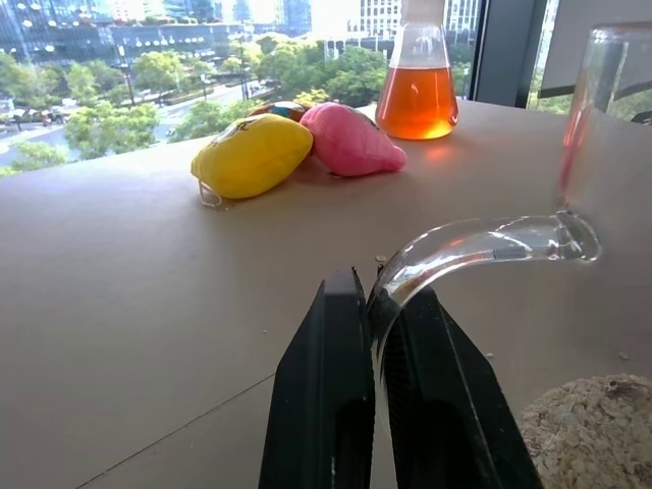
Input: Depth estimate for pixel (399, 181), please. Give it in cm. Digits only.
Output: 36.1
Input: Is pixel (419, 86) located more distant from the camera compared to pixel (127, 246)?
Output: Yes.
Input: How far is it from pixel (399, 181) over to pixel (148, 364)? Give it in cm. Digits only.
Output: 25.7
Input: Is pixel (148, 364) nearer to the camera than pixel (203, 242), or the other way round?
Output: pixel (148, 364)
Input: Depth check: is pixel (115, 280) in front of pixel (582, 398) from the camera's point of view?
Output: No.
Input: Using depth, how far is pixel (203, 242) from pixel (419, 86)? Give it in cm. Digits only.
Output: 30.1
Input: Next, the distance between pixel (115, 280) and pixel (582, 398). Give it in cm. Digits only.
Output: 23.6
